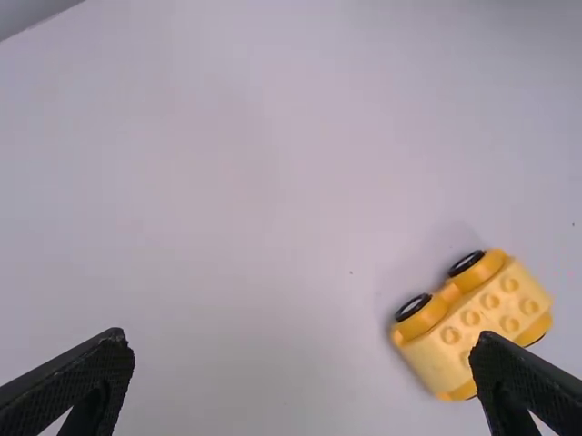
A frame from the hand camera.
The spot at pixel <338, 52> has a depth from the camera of 30 cm.
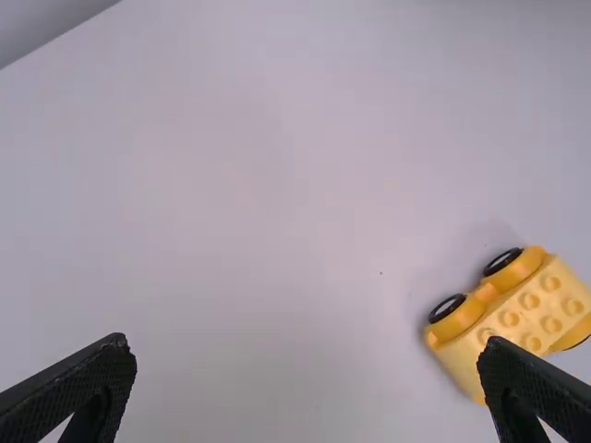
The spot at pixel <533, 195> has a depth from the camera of 26 cm.
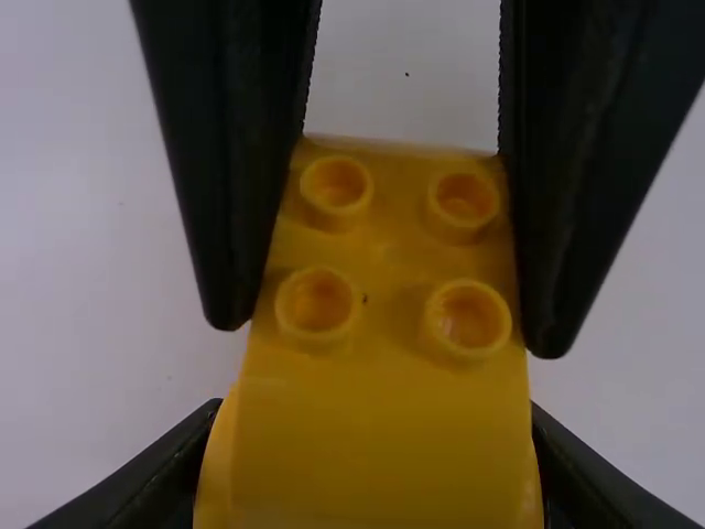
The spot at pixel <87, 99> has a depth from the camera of 15 cm.
